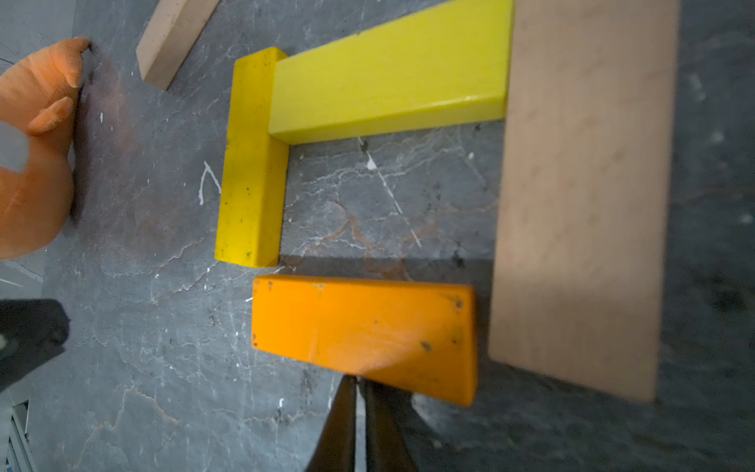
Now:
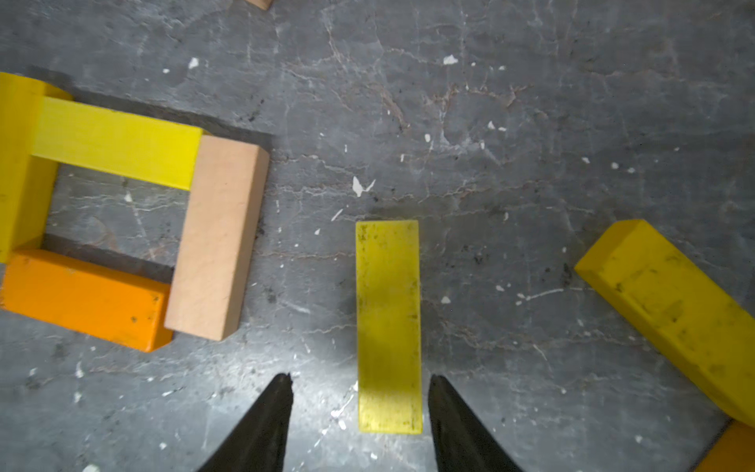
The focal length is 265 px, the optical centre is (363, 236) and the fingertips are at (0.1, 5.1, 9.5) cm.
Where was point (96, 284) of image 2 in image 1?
[356, 299]
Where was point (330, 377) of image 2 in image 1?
out of view
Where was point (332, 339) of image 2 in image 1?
out of view
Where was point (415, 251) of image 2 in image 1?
out of view
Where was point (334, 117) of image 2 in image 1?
out of view
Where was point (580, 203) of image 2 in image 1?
out of view
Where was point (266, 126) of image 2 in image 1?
out of view
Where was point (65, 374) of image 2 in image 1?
[315, 412]
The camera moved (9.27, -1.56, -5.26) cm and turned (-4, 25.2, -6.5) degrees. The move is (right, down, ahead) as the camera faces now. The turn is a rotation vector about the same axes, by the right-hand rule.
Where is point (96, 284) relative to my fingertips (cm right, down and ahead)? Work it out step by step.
Match in image 1: (356, 299)
Lens distortion: small
With the camera's turn undone = (356, 299) rotated by (4, -25.2, 6.5) degrees = (224, 278)
Disparity in x = 224 - 96 = 128 px
Pixels from centre = 224 - 363 = -139 px
Depth = (focal length · move right - pixels from centre · move ahead) / disparity = (265 · 9.27 - (-139) · (-5.26)) / 128 = (2456.55 - 731.14) / 128 = 1725.41 / 128 = 13.5 cm
Right of the camera = (x - centre x) · depth / focal length = (96 - 363) · 13.5 / 265 = -13.6 cm
Down from the camera = (y - centre y) · depth / focal length = (284 - 236) · 13.5 / 265 = 2.4 cm
Offset = (right, down, depth) - fingertips = (-13.6, 2.4, 13.5) - (0.1, 5.1, 9.5) = (-13.7, -2.7, 4.0) cm
Between the fingers? no
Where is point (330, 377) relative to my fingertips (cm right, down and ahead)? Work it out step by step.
Match in image 1: out of view, so can't triangulate
Depth by eye ≈ 13.6 cm
Right of the camera ≈ -1.7 cm
Down from the camera ≈ 6.8 cm
Offset = (right, down, depth) - fingertips = (-1.7, 6.8, 13.6) - (0.1, 5.1, 9.5) = (-1.8, 1.7, 4.1) cm
Between the fingers? no
